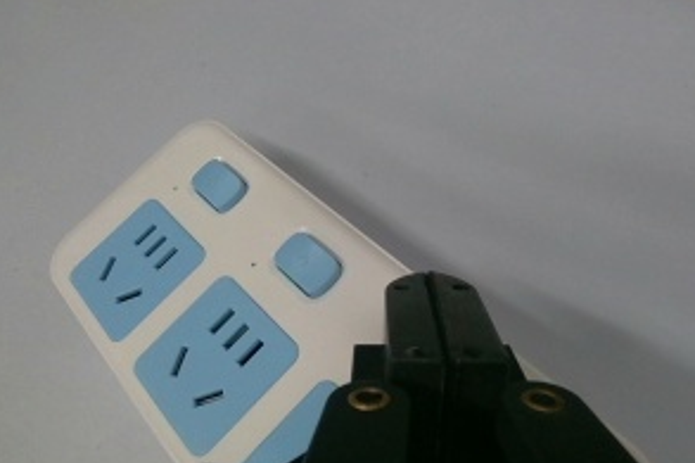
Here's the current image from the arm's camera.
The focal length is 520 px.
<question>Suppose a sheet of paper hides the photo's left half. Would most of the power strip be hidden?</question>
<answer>yes</answer>
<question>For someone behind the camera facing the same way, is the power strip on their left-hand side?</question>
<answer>yes</answer>
